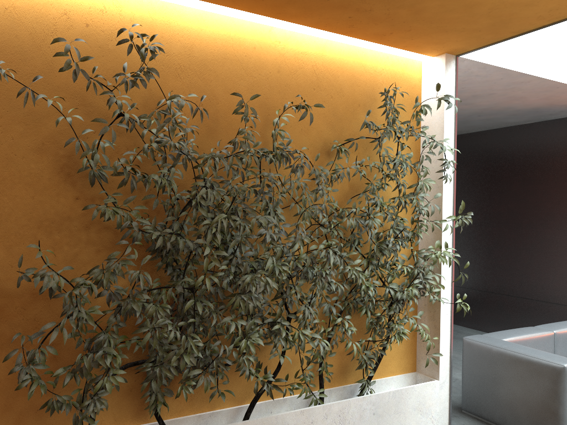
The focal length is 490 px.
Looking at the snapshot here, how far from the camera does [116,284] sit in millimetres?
2904

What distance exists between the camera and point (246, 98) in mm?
3315

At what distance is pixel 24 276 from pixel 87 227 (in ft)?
1.99

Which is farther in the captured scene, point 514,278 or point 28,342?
point 514,278

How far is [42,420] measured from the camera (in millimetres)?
2716

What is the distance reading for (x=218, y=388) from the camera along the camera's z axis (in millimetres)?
3233

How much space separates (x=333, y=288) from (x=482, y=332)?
16.8ft

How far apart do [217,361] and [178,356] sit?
31 cm

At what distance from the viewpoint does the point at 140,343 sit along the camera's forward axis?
2521mm

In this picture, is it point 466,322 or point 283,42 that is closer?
point 283,42

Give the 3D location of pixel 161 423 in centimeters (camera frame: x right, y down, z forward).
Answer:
(-73, 127, 296)

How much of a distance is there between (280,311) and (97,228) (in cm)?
119

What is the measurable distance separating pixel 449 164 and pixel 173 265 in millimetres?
2192

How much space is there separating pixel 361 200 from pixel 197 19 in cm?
175

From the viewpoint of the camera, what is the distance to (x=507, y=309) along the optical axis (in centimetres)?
696

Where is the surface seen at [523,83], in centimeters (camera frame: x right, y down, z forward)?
(231, -124, 472)

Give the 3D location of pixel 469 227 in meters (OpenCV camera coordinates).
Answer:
(2.85, 0.23, 7.54)

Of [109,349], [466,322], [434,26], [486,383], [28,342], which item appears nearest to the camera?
[109,349]

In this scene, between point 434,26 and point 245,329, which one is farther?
point 434,26

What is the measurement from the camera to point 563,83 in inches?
185

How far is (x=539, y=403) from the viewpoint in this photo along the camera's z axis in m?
3.63

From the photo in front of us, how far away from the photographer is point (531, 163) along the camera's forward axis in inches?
262

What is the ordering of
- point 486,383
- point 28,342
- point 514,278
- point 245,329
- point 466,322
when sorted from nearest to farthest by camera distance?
point 28,342
point 245,329
point 486,383
point 514,278
point 466,322
